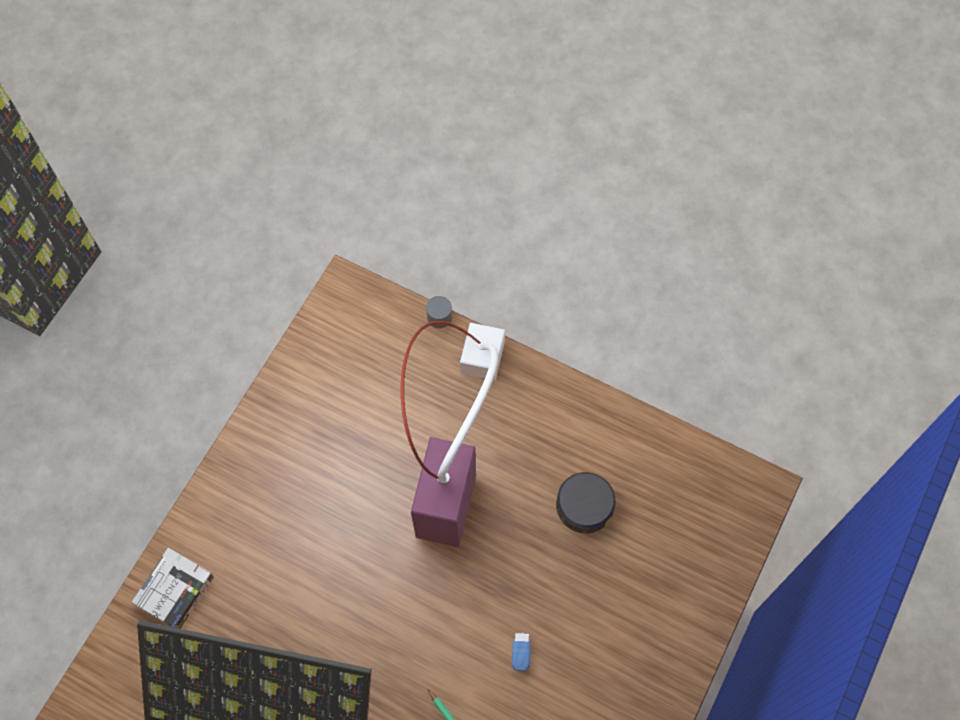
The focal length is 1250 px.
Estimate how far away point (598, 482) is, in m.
1.814
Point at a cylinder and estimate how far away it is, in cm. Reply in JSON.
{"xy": [439, 311], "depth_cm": 192.2}
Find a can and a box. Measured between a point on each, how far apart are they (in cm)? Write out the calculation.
Can: pixel (585, 502), depth ≈ 180.2 cm
Box: pixel (173, 589), depth ≈ 176.5 cm
Difference across the image ≈ 59.5 cm
Depth difference = 180.2 - 176.5 = 3.7 cm
Distance = √(difference across the image² + depth difference²) = √(59.5² + 3.7²) = 59.6 cm
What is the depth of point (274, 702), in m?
1.640
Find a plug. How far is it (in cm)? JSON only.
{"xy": [521, 652], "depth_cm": 173.9}
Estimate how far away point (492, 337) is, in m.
1.892
